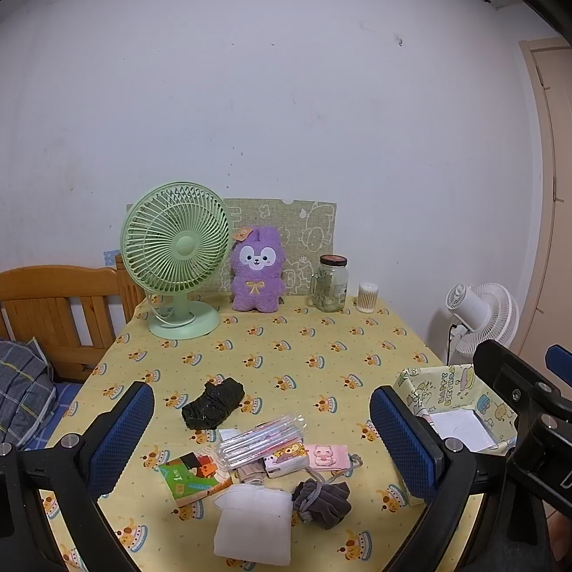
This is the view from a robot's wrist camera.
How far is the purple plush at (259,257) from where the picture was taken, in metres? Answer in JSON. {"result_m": 0.668}
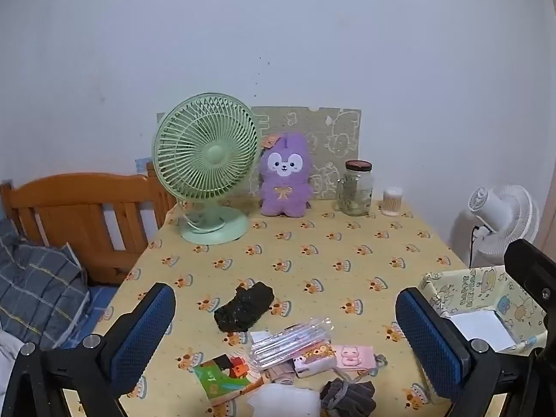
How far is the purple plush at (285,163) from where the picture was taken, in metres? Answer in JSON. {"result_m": 0.675}
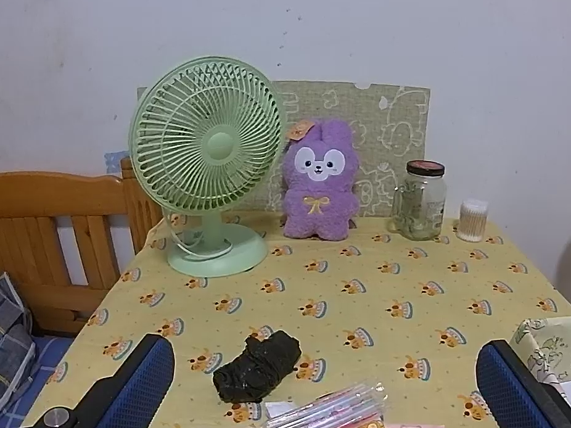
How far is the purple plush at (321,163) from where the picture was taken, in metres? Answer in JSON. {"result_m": 0.671}
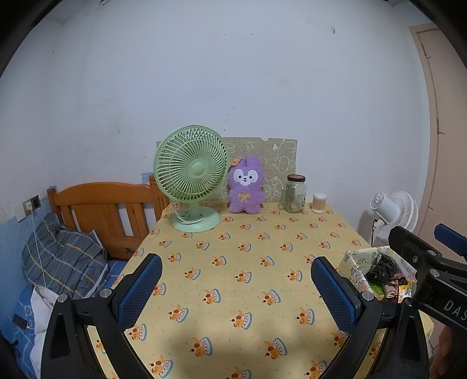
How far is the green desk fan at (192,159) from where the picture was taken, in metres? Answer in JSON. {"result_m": 0.441}
